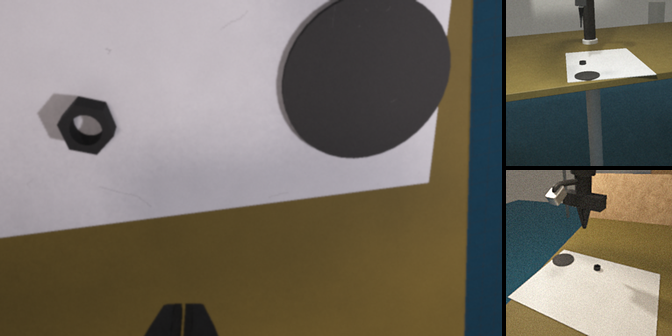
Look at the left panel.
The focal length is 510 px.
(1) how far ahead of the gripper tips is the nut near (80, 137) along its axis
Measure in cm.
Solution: About 14.6 centimetres
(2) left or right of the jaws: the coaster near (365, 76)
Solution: Right
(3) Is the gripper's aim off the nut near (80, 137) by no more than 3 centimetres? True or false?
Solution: False
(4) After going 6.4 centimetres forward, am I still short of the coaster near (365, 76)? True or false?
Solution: True
